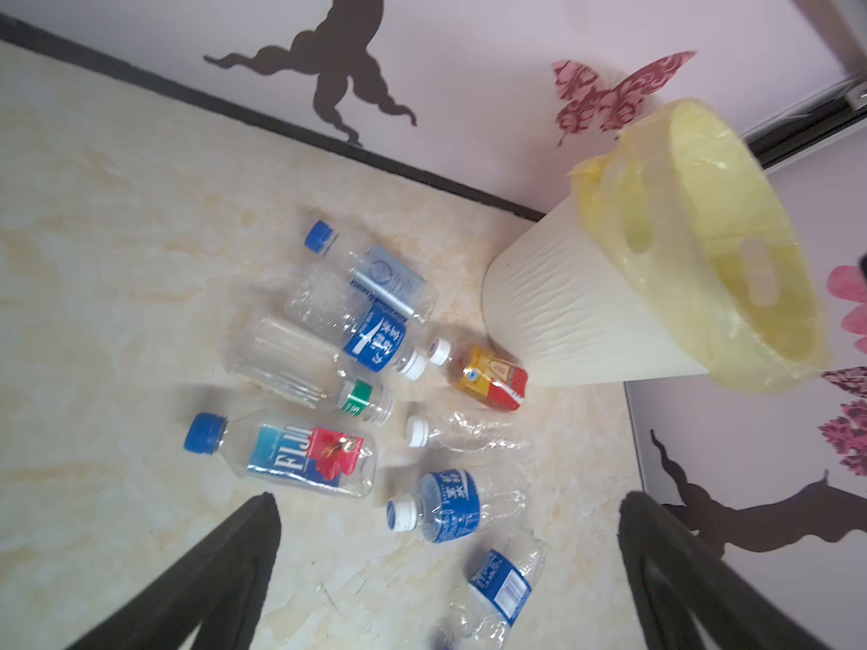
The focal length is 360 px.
Pulling the white ribbed bin @ (564, 314) to centre it in the picture: is the leading edge its right or left side?
Answer:
left
If the blue-capped bottle @ (348, 249) were moved to the opposite side of the gripper, would it then be to the right of the gripper from the camera's view?
Answer:
yes
